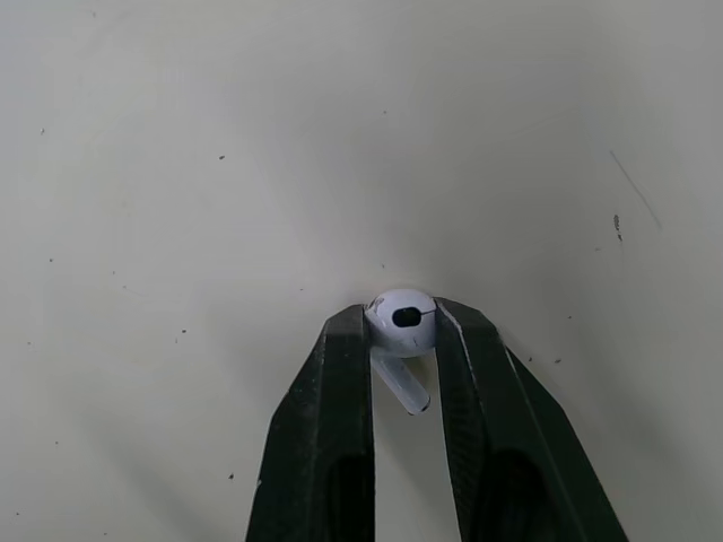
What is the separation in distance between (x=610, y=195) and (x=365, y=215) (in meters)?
0.05

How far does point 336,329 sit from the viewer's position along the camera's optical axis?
82 millimetres

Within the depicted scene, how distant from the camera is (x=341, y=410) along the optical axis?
66 mm

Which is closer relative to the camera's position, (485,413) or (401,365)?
(485,413)

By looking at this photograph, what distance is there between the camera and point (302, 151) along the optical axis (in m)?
0.10

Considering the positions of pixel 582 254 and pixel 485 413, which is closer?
pixel 485 413

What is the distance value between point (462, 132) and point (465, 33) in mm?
19

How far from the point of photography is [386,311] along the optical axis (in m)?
0.10

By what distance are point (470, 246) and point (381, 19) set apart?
0.168 feet

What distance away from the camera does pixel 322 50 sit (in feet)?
0.30

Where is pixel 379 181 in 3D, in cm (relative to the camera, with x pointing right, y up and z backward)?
(0.3, 2.0, -9.7)

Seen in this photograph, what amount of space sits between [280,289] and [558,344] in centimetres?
6.6

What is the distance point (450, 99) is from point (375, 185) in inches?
0.93

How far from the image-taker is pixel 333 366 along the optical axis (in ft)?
0.24

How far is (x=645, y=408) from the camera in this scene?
10.1cm

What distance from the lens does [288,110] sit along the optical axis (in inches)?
3.77

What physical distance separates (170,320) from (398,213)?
6.2 cm

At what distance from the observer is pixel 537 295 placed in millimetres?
100

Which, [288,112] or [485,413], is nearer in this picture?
[485,413]

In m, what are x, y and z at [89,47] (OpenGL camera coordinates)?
(-0.062, 0.051, -0.098)

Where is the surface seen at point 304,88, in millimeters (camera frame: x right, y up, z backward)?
(-13, 40, -94)
